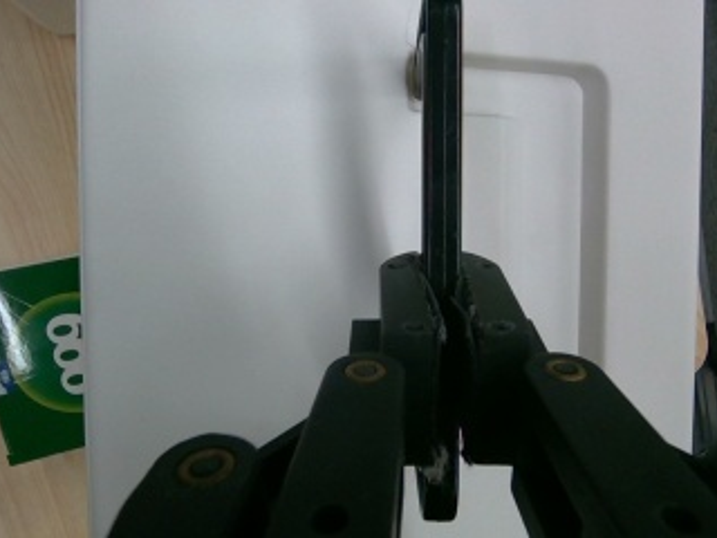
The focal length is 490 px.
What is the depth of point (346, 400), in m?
0.066
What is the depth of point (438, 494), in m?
0.088
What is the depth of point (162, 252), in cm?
15.4
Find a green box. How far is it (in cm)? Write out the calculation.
Pixel: (19, 301)
Edge pixels: (14, 270), (48, 453)
Size in pixels = √((48 - 14)² + (453 - 270)²) = 186 px
Actual size ≈ 8.2 cm
Depth = focal length × actual size / size in pixels = 490 × 8.2 / 186 = 21.6 cm
